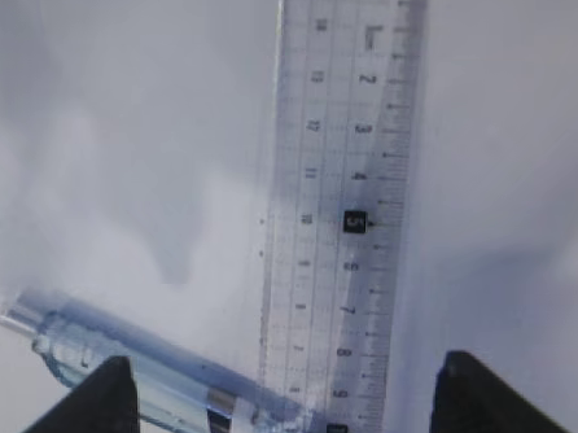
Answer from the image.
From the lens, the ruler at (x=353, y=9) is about thirteen centimetres away.
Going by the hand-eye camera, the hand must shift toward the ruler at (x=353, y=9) up.
